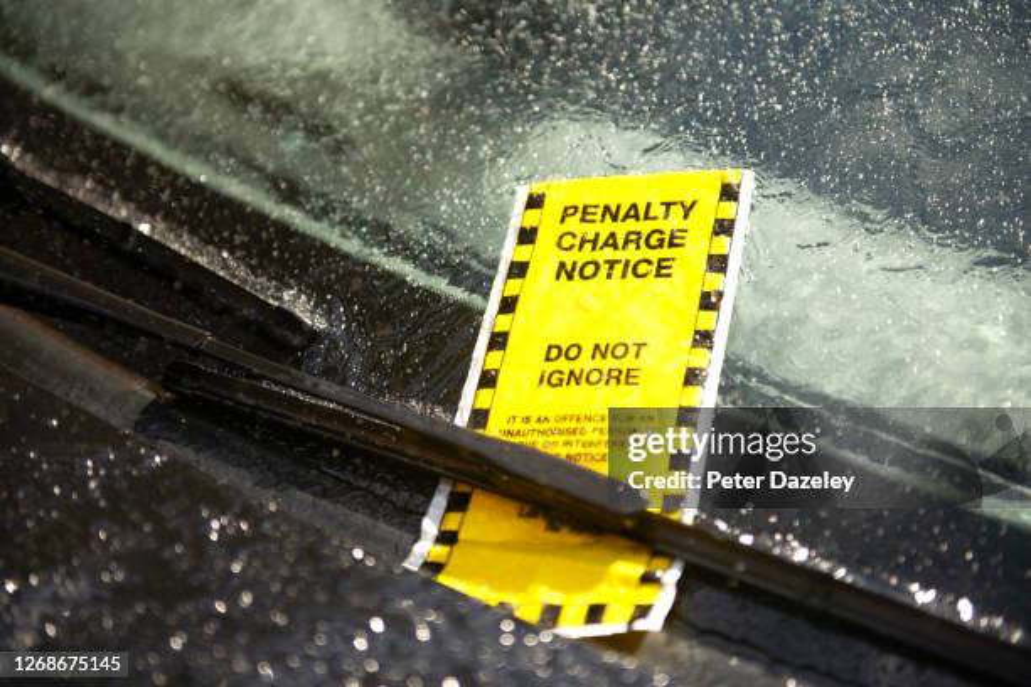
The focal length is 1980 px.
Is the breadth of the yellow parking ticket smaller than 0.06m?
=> No.
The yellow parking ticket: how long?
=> Around 0.215m, longest side.
